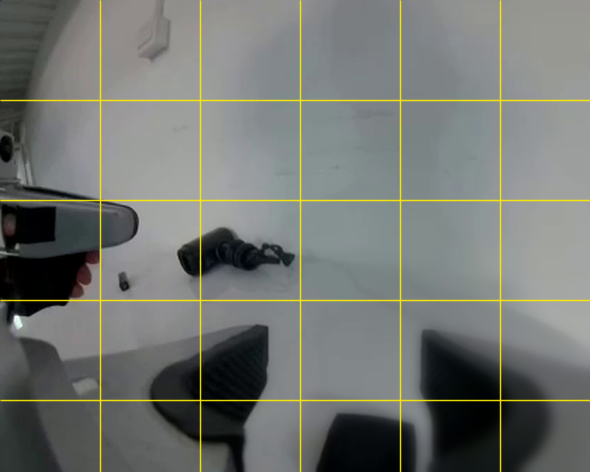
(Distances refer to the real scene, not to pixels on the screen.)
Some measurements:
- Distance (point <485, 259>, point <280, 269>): 405 mm.
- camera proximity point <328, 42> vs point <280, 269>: Point <328, 42>.
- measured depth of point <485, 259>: 298 mm.
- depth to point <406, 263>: 367 mm.
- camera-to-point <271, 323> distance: 291 mm.
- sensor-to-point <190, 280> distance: 447 mm.
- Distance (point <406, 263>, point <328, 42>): 428 mm.
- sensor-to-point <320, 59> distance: 297 mm.
